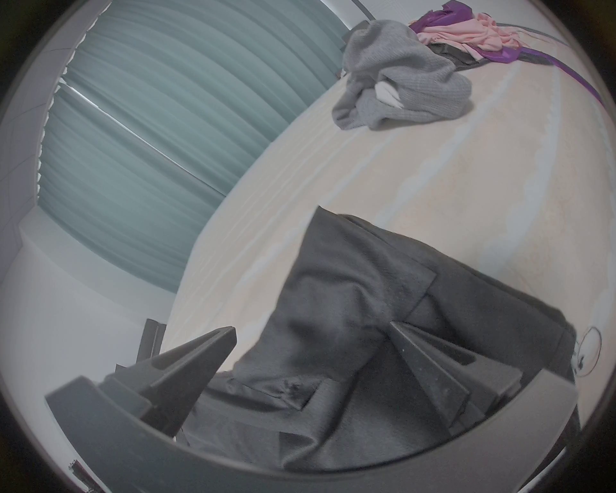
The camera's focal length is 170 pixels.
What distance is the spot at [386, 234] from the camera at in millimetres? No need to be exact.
102
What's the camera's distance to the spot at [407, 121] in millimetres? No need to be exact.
147
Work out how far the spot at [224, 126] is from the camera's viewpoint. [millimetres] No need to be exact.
967
